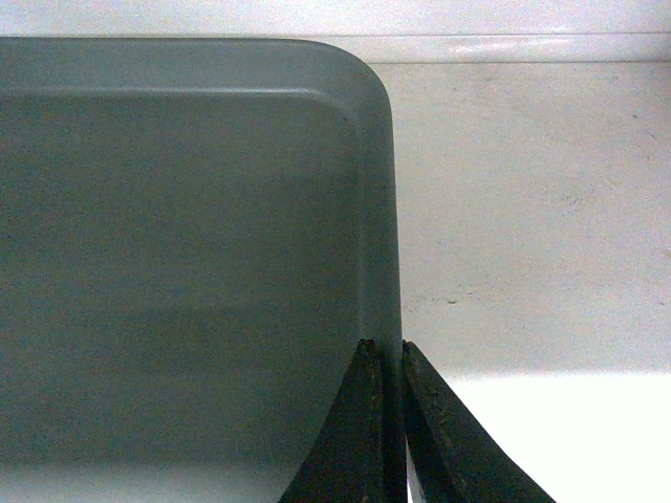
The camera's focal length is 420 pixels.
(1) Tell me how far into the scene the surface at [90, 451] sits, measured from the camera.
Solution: 0.10 m
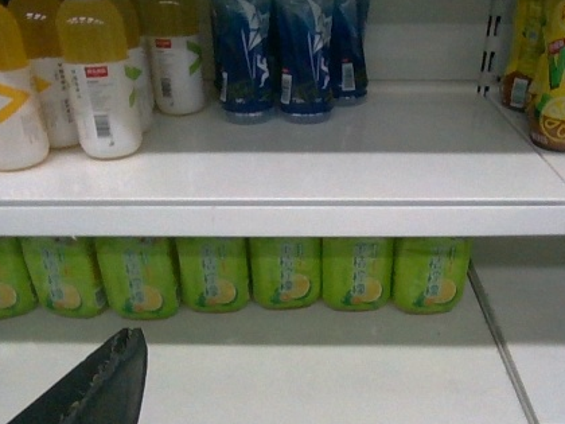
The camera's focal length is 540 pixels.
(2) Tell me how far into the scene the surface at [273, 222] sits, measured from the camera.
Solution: 0.51 m
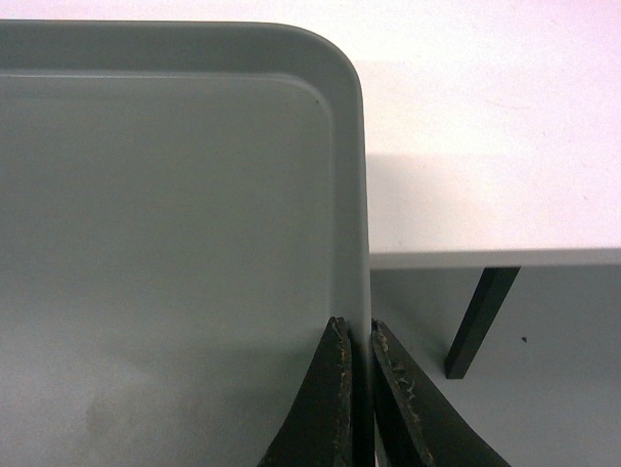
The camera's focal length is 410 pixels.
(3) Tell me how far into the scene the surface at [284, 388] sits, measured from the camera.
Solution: 0.10 m
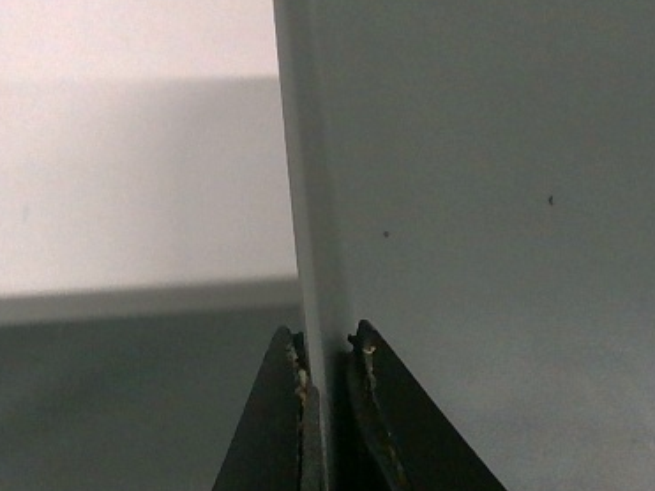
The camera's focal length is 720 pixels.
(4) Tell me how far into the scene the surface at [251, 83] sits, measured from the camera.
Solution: 0.23 m
